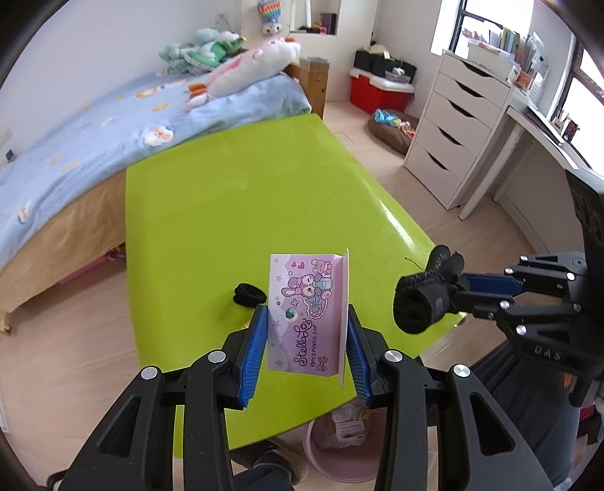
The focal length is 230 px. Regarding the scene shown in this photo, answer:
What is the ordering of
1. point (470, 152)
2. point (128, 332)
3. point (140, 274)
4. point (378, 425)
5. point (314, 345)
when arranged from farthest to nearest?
point (470, 152)
point (128, 332)
point (378, 425)
point (140, 274)
point (314, 345)

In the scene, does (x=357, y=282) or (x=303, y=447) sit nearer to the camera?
(x=357, y=282)

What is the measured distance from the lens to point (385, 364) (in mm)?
72

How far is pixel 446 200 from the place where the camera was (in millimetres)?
940

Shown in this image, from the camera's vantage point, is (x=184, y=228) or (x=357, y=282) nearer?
(x=357, y=282)

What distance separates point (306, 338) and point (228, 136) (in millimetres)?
514

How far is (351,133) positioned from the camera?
4.080 ft

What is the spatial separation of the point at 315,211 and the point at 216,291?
0.19 metres

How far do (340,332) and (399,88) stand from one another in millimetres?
1727

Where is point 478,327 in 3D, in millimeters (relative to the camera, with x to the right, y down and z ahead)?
(645, 265, 656)

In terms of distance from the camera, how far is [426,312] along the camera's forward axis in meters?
0.13

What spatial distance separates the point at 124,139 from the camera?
1.364ft

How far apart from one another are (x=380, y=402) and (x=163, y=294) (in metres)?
0.29

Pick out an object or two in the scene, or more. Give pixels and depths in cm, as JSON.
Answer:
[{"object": "brown pet bed", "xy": [393, 128], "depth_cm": 115.6}, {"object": "pink pencil-cap box", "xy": [306, 314], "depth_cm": 10.5}, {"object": "green table", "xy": [245, 196], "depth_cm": 36.3}, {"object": "red box", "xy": [378, 91], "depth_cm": 124.1}, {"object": "wrap", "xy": [419, 298], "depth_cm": 13.2}]

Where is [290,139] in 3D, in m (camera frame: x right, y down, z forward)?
(-0.032, -0.255, 0.466)

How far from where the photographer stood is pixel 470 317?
0.68 meters

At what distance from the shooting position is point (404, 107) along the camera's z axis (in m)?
1.38

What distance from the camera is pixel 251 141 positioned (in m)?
0.46
